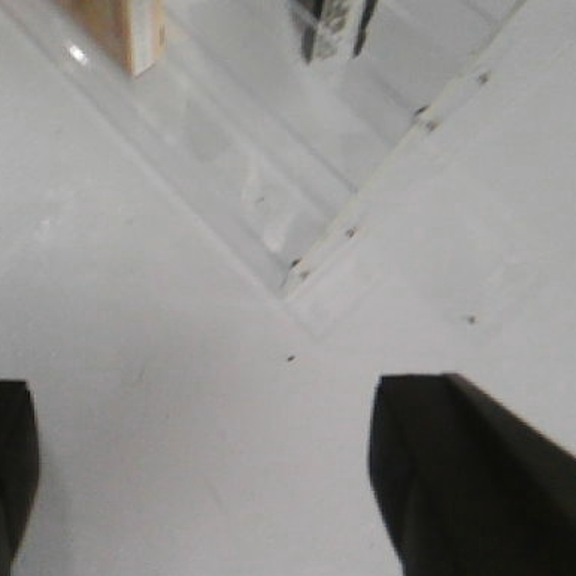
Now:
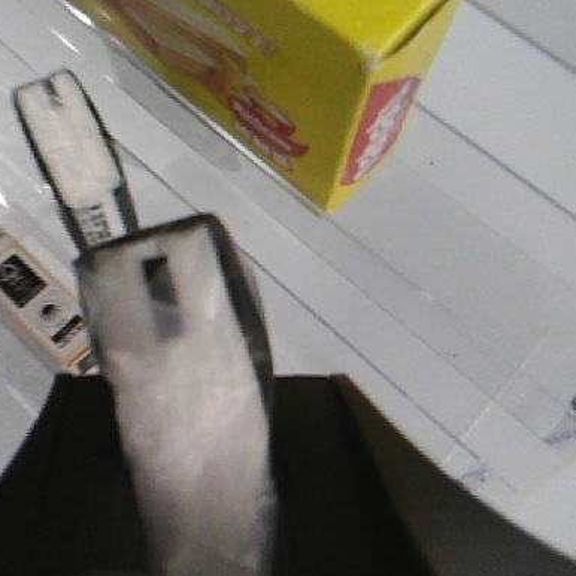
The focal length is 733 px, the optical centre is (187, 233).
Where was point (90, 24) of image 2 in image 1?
out of view
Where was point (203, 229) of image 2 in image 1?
moved
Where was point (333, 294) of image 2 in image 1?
hidden
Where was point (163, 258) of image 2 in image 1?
moved
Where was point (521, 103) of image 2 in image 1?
out of view
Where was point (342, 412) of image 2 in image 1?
on the gripper
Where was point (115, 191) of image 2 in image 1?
out of view
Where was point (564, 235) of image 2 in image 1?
out of view
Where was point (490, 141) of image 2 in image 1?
out of view
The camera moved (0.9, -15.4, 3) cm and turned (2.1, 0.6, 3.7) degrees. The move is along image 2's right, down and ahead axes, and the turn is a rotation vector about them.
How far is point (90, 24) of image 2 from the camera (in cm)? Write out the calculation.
Same point in image 1: out of view, so can't triangulate
Depth ≈ 27.5 cm
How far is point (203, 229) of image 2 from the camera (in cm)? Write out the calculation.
Same point in image 1: it moved, so can't triangulate
Depth ≈ 10.6 cm
